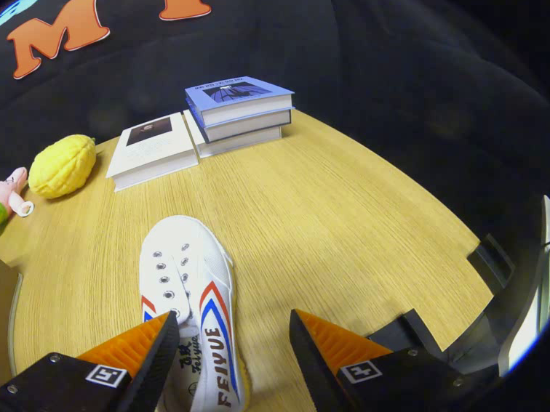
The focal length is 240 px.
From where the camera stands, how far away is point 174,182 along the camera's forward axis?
35.4cm

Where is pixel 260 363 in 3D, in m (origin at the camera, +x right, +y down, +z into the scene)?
(-0.005, 0.148, 0.156)

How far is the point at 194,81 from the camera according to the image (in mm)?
627

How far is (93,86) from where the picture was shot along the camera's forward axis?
474mm

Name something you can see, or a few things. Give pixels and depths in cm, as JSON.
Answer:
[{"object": "yellow lemon-shaped toy", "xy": [62, 165], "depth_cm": 30.6}, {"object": "white canvas shoe", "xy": [191, 296], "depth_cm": 16.4}, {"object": "white book", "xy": [152, 149], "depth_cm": 38.1}, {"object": "blue cover", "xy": [241, 110], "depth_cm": 36.1}, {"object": "wooden table", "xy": [328, 223], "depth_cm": 27.7}]

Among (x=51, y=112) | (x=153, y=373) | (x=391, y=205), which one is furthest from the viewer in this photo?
(x=51, y=112)

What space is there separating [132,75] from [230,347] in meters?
0.790

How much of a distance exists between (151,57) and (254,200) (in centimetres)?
63.5

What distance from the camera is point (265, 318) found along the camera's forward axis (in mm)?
190

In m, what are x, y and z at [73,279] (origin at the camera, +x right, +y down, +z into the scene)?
(-0.253, 0.107, 0.210)

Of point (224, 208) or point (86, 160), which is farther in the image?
point (86, 160)

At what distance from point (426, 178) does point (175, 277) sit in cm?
96.9

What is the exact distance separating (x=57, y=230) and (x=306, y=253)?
39.9 centimetres

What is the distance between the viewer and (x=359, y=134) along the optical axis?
88.1 centimetres

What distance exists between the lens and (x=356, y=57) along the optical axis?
65.1 cm

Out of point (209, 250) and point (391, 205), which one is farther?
point (391, 205)

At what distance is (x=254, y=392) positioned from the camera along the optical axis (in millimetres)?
133

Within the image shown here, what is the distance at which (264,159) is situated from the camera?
0.387 meters
